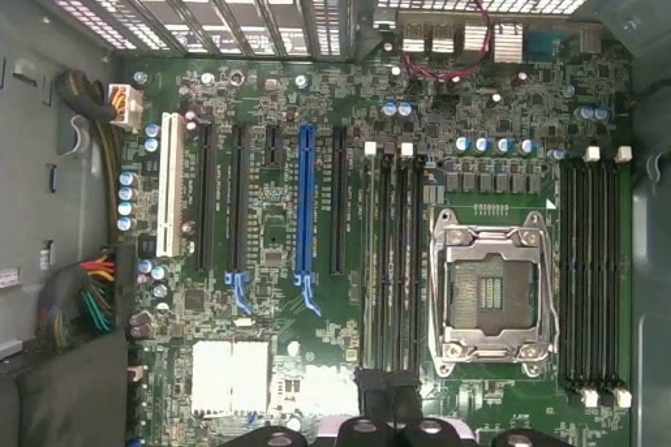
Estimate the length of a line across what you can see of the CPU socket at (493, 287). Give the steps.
Actual span ≈ 8.4 cm
Endpoints: (493, 226), (493, 361)
Apparent span = 361 − 226 = 135 px
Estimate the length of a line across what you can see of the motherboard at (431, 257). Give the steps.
Actual span ≈ 30.7 cm
Endpoints: (140, 263), (629, 253)
Apparent span = √((629 − 140)² + (263 − 253)²) = 489 px
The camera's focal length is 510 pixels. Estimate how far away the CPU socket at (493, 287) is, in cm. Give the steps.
Distance = focal length × actual span ÷ apparent span = 510 × 8.4 ÷ 135 = 31.7 cm
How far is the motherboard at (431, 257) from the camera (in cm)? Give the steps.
Distance = focal length × actual span ÷ apparent span = 510 × 30.7 ÷ 489 = 32.0 cm
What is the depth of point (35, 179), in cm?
24.8
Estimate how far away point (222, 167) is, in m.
0.32
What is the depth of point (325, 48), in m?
0.30
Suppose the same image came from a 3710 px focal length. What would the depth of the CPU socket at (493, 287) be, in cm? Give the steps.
Distance = focal length × actual span ÷ apparent span = 3710 × 8.4 ÷ 135 = 230.8 cm
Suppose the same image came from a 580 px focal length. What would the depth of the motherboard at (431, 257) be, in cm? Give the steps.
Distance = focal length × actual span ÷ apparent span = 580 × 30.7 ÷ 489 = 36.4 cm
